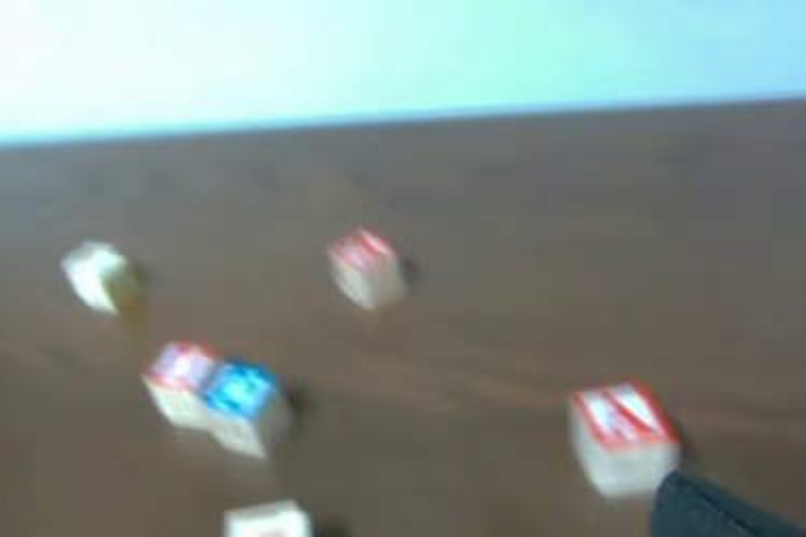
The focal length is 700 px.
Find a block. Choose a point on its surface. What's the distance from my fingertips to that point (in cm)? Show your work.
Where the fingertips would meet: at (302, 532), depth ≈ 9.5 cm
Block: at (625, 441), depth ≈ 27.3 cm
Ahead = object depth - fingertip depth = 27.3 - 9.5 = 17.8 cm
Right of the fingertips ≈ 12.7 cm
Down from the fingertips ≈ 3.0 cm
Total distance = sqrt(ahead^2 + right^2 + down^2) = sqrt(17.8^2 + 12.7^2 + 3.0^2) = 22.1 cm
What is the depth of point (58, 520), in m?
0.345
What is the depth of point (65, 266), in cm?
55.7
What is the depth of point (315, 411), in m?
0.366
